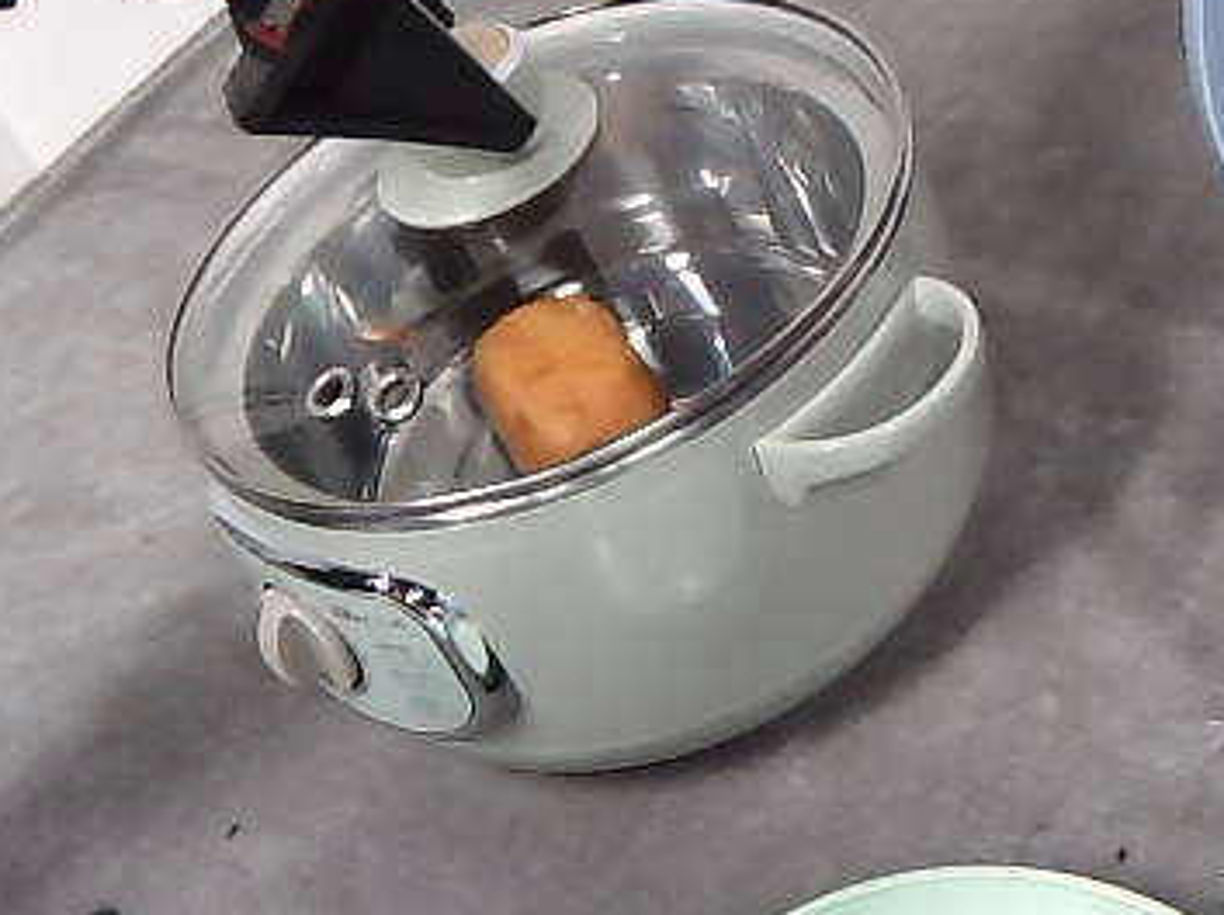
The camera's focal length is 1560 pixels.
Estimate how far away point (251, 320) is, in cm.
51.8
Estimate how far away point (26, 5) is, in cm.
140.3
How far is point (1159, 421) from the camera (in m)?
0.530
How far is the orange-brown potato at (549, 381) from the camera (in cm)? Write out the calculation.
Physical span ~ 5.1 cm
Edge pixels: (485, 414), (625, 344)
Span in the image = sqrt((625 - 485)**2 + (414 - 344)**2) = 157 px
Depth = focal length * physical span / span in the image = 1560 * 5.1 / 157 = 50.7 cm
